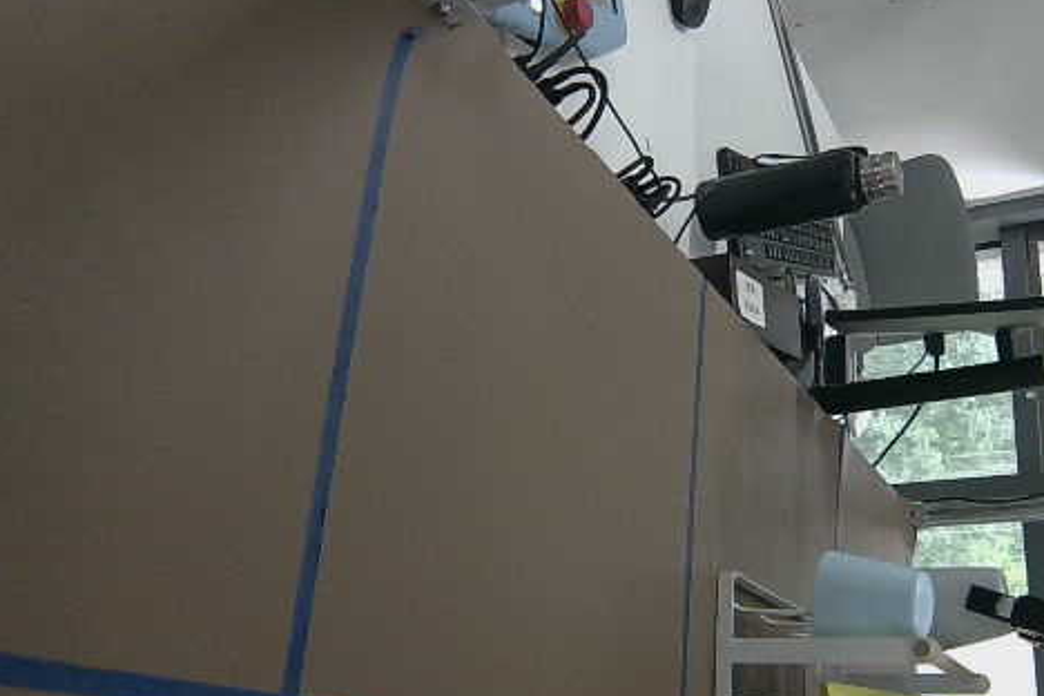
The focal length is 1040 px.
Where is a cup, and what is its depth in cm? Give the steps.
Position in the image: (866, 596)
Edges: (813, 594), (933, 594)
Size in pixels = 933 - 813 = 120 px
Actual size ~ 9.4 cm
Distance from the camera = focal length * actual size / size in pixels = 1040 * 9.4 / 120 = 81.5 cm
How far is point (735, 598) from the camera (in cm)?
88.7
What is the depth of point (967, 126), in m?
2.717
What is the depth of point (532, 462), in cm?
62.0
